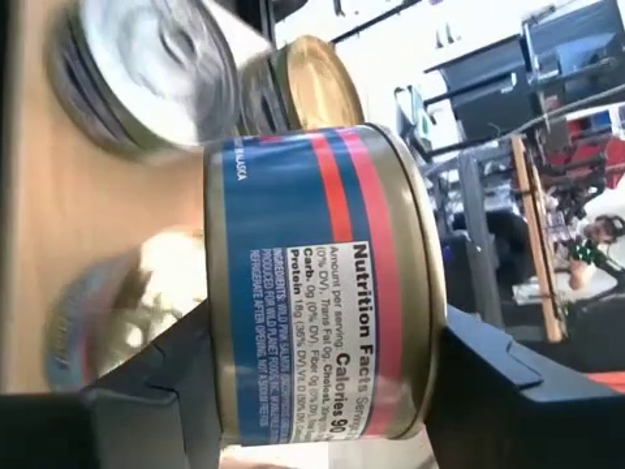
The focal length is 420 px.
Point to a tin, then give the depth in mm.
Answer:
(314, 272), 79 mm

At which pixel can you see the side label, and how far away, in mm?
[307,235], 80 mm

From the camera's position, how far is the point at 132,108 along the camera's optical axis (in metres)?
0.162

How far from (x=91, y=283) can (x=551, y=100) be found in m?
3.610

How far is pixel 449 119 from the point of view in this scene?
3.619 meters

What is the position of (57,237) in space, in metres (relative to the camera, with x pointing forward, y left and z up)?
(0.160, 0.101, -0.001)

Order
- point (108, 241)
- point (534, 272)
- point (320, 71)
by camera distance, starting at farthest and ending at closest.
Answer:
point (534, 272) → point (320, 71) → point (108, 241)

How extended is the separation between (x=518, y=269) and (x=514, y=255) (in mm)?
93

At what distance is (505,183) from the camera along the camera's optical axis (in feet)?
9.637

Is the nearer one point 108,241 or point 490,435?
point 490,435

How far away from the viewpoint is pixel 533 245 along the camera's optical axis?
269.8cm

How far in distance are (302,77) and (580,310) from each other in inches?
141.57

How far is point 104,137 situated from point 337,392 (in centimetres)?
14.9

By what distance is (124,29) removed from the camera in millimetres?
164

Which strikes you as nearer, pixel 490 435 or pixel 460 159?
pixel 490 435

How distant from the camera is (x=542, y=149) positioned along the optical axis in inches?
124.40

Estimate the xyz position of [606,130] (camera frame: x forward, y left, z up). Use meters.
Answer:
(3.338, -2.213, 0.783)

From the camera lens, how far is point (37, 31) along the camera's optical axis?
0.167 m

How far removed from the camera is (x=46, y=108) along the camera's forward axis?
0.165 meters
